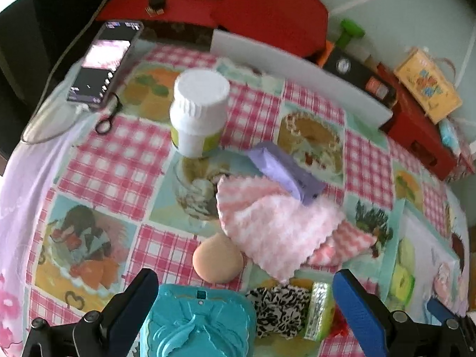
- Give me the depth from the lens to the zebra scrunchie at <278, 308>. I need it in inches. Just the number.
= 7.3
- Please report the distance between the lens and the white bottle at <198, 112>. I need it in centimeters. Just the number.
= 16.9
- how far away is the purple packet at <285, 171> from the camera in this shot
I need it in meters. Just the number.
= 0.229
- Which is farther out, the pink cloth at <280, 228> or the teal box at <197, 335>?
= pink cloth
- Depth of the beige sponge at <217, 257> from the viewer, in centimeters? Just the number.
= 21.0
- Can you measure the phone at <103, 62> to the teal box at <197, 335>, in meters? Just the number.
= 0.366
